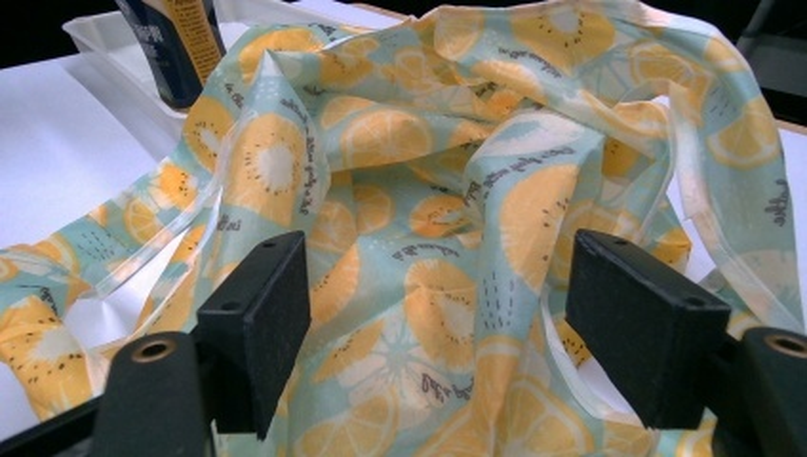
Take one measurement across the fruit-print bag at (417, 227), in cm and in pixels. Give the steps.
Actual size ≈ 31.2 cm
Edges: (65, 227), (792, 227)
Size in pixels = 792 − 65 = 727 px
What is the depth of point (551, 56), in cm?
18.5
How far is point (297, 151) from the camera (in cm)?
16.5
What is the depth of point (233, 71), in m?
0.219
